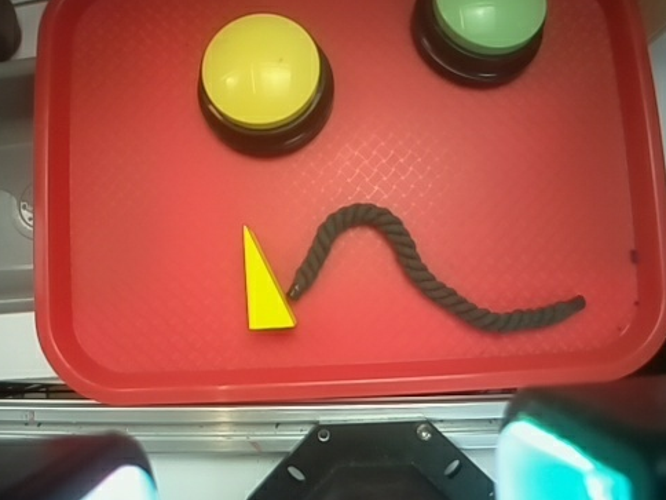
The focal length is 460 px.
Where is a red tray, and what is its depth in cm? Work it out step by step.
Position in the image: (163, 361)
Edges: (35, 183), (663, 183)
Size in pixels = 663 − 35 = 628 px
Physical size ≈ 41.4 cm
Depth = focal length × physical size ÷ size in pixels = 460 × 41.4 ÷ 628 = 30.3 cm
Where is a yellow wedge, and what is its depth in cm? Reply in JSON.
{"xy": [264, 285], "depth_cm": 26.9}
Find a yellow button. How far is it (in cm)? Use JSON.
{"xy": [264, 76], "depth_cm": 26.5}
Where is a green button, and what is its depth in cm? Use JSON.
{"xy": [482, 15], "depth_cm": 27.1}
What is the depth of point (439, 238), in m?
0.296
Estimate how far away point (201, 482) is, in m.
0.290
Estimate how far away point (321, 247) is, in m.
0.288
